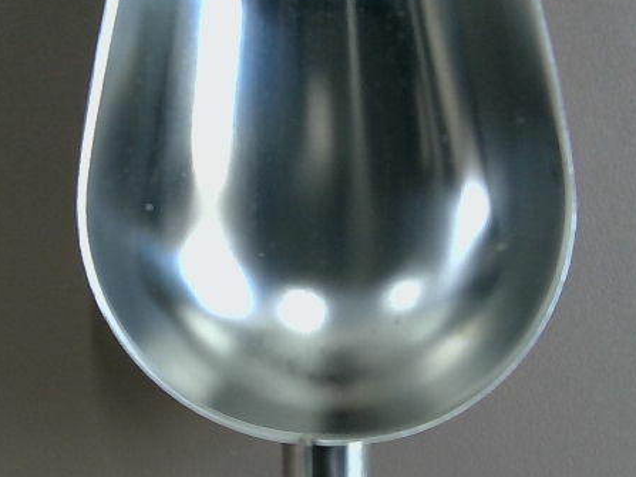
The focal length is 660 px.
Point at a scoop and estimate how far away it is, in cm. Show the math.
Pixel: (327, 205)
Opposite edges: (100, 308), (552, 308)
Apparent size = 552 - 100 = 452 px
True size ≈ 8.8 cm
Depth = focal length × true size / apparent size = 660 × 8.8 / 452 = 12.8 cm
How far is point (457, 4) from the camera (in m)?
0.136
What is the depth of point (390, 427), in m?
0.123
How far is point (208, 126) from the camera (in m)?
0.139
